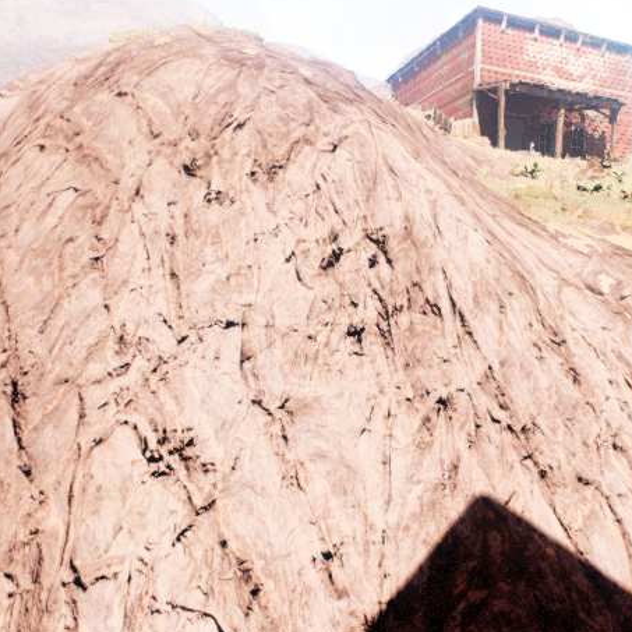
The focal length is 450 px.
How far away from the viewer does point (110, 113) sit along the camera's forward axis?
17.8ft

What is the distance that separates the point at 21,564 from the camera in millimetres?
3218

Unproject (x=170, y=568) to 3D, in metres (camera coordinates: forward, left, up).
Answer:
(3.14, 0.99, -1.74)

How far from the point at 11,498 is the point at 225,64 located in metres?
4.93

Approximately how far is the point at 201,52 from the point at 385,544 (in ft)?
19.6

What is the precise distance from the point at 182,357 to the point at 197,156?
218cm

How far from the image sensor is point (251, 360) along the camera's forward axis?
3767mm

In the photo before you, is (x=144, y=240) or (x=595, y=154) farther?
(x=595, y=154)

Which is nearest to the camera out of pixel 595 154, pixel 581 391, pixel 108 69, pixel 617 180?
pixel 581 391

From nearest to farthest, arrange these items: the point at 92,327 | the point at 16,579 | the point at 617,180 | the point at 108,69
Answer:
1. the point at 16,579
2. the point at 92,327
3. the point at 108,69
4. the point at 617,180

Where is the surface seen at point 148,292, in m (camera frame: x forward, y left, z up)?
(4.16, 1.48, 0.21)

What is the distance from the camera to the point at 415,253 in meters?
4.07

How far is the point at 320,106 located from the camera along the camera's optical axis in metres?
4.93

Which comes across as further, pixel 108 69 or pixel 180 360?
pixel 108 69

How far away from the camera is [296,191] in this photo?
4332mm

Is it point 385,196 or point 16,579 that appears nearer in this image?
point 16,579

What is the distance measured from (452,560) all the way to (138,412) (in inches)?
104

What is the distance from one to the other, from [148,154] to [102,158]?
55 cm

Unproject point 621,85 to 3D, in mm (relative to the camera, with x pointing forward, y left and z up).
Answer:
(21015, -15100, 11355)

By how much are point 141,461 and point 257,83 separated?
4.16m

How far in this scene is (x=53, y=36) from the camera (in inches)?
3160

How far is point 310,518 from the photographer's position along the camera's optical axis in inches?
130

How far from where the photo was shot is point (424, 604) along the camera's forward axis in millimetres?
3001
